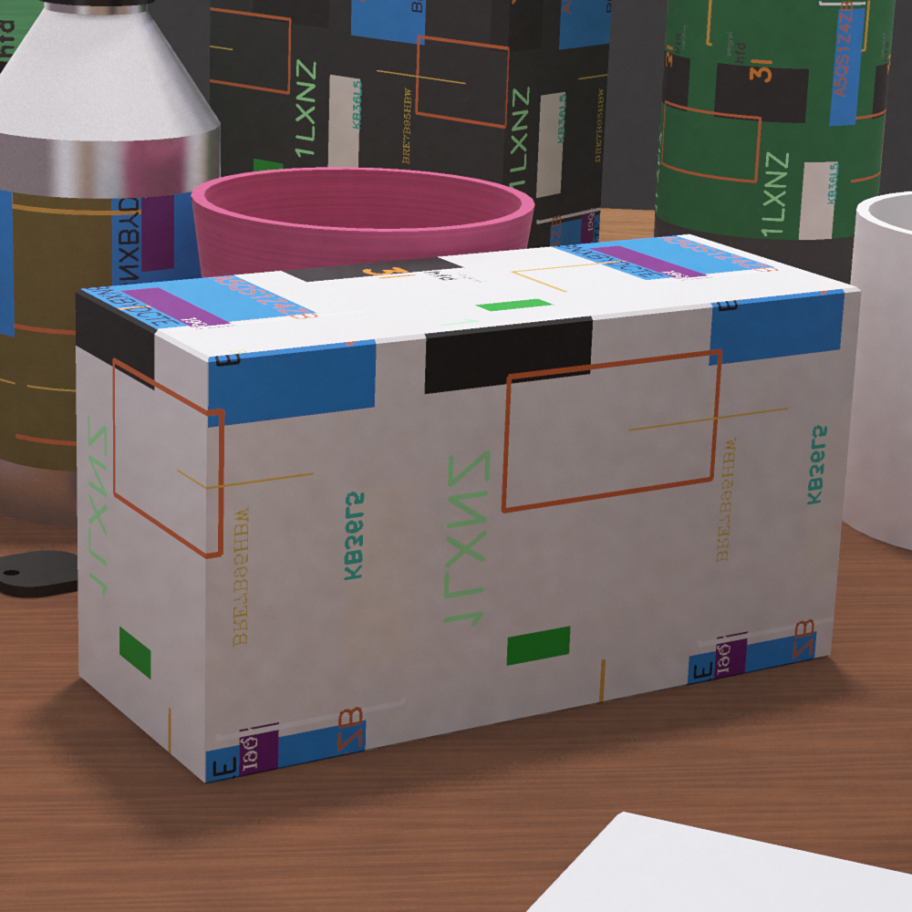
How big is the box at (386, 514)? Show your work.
Real size ≈ 17.0 cm
Endpoints: (78, 542), (845, 473)
Size in the image = √((845 - 78)² + (542 - 473)²) = 770 px
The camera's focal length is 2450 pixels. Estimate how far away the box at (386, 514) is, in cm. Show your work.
Distance = focal length · real size / size in the image = 2450 · 17.0 / 770 = 54.1 cm
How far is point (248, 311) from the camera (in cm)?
49.3
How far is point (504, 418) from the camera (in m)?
0.495
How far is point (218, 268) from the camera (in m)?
0.569
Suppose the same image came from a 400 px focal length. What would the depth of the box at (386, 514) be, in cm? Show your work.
Distance = focal length · real size / size in the image = 400 · 17.0 / 770 = 8.8 cm
